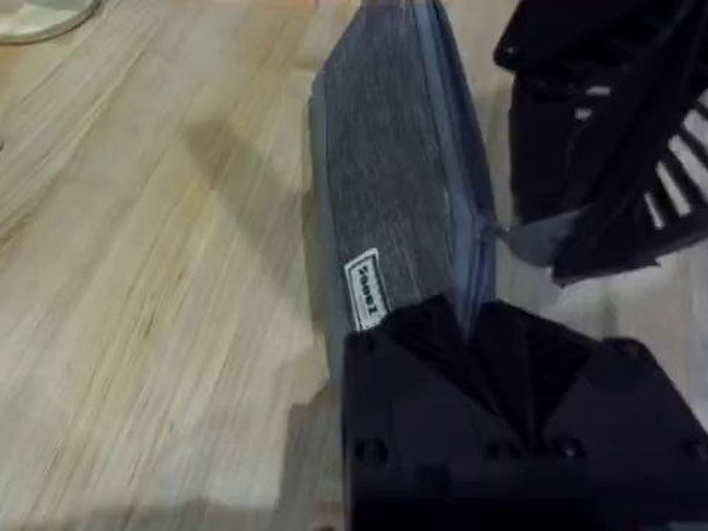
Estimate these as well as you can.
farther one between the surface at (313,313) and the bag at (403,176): the surface at (313,313)
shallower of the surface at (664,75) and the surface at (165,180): the surface at (664,75)
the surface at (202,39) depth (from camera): 35.4 cm
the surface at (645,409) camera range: 11.1 cm
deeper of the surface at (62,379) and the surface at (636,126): the surface at (62,379)
